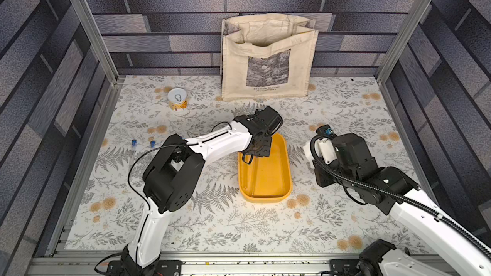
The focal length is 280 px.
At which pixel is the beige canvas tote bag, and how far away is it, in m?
(267, 55), 0.950 m
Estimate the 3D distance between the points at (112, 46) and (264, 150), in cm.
75.9
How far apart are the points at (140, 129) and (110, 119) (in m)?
0.134
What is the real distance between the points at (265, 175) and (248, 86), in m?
0.349
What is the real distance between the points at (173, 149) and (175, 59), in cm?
73.2
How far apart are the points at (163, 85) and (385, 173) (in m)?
0.913
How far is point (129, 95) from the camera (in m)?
1.169
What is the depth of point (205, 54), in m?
1.195
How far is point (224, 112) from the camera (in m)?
1.111
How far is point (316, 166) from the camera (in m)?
0.695
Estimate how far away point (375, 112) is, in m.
1.119
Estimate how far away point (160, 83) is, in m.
1.215
